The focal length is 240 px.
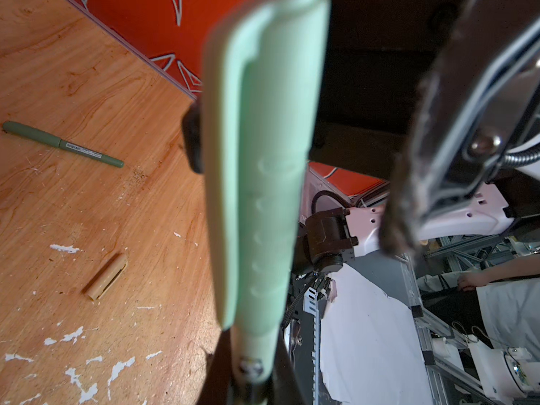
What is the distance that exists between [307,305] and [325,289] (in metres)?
0.069

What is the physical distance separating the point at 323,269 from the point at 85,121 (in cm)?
43.3

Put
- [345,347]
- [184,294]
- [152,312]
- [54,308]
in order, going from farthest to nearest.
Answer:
1. [345,347]
2. [184,294]
3. [152,312]
4. [54,308]

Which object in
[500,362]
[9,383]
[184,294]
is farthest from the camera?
[500,362]

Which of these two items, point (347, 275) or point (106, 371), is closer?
point (106, 371)

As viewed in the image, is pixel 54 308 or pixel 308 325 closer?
pixel 54 308

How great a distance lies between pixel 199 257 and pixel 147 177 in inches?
5.79

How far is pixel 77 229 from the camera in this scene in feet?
0.929

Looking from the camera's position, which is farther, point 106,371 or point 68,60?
point 68,60

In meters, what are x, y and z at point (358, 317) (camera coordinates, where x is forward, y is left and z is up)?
(0.571, -0.193, -0.237)

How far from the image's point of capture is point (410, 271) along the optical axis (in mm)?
852

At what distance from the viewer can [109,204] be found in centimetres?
32.0

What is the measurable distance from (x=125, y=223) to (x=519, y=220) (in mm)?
518

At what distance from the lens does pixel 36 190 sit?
270 millimetres

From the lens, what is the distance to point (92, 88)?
375 mm

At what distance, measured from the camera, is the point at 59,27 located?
38.0cm

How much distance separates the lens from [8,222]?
9.53 inches

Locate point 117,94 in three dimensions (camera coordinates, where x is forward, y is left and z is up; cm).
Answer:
(40.1, 27.2, 17.9)

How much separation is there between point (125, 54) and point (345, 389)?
721mm

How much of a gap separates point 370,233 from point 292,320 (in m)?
0.198

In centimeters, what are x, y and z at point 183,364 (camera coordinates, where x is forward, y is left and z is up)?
(30.2, 11.0, -19.0)

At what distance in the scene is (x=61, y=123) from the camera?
0.320m

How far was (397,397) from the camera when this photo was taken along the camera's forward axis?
0.539m
